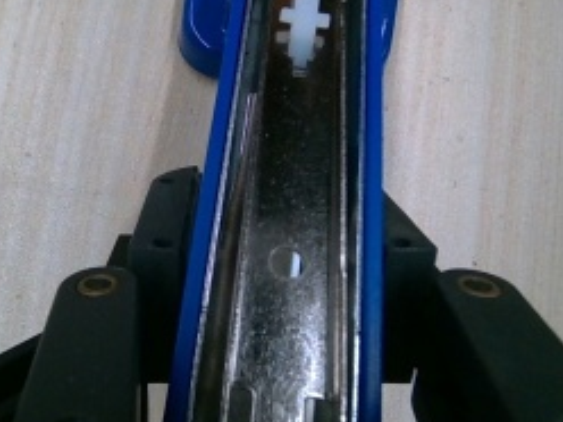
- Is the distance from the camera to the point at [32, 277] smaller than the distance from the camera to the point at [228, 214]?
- no
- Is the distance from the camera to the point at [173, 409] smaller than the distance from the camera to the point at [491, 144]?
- yes
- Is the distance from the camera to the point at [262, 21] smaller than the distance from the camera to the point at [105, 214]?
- yes
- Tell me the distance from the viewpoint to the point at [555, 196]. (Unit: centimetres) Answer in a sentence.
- Looking through the camera, the point at [555, 196] is about 12.5 cm away.
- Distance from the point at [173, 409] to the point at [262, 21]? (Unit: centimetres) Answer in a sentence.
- Measured in 3D, the distance from the point at [262, 21] to the point at [173, 409] is 6.3 cm.
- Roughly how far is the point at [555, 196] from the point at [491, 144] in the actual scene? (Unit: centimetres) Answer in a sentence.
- The point at [555, 196] and the point at [491, 144] are 1.9 cm apart.
